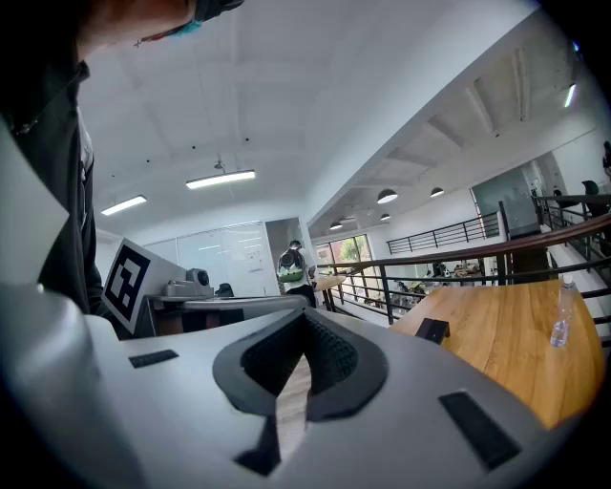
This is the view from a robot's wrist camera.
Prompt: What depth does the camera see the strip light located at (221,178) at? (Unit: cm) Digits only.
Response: 209.3

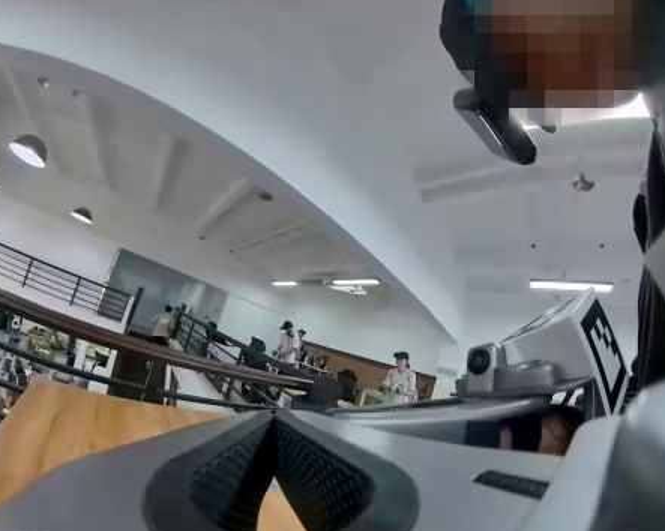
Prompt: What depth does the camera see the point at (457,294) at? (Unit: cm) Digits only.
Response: 393.1

